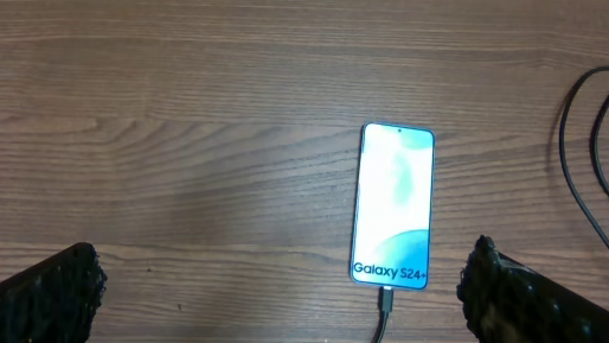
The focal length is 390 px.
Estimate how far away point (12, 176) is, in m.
0.373
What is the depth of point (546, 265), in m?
0.388
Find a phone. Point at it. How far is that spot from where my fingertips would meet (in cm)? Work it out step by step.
Where the fingertips would meet: at (284, 266), depth: about 9.5 cm
Phone: at (397, 158), depth: about 39.3 cm
Ahead = object depth - fingertip depth = 39.3 - 9.5 = 29.8 cm
Right of the fingertips: about 11.2 cm
Down from the fingertips: about -0.5 cm
Straight-line distance = sqrt(ahead^2 + right^2 + down^2) = sqrt(29.8^2 + 11.2^2 + (-0.5)^2) = 31.8 cm
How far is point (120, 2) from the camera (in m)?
0.420
